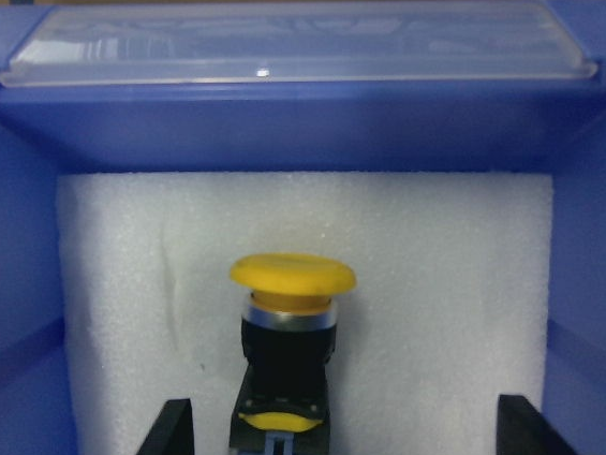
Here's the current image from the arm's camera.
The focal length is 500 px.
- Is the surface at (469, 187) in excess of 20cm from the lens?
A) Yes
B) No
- B
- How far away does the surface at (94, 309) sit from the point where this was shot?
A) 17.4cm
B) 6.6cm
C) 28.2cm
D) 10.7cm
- A
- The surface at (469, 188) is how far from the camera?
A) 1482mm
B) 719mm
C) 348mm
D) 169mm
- D
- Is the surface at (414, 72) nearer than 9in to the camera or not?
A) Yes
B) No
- A
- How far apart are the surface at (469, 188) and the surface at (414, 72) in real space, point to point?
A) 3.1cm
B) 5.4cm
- B
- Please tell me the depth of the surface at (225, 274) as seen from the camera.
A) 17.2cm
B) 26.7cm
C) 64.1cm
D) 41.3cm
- A
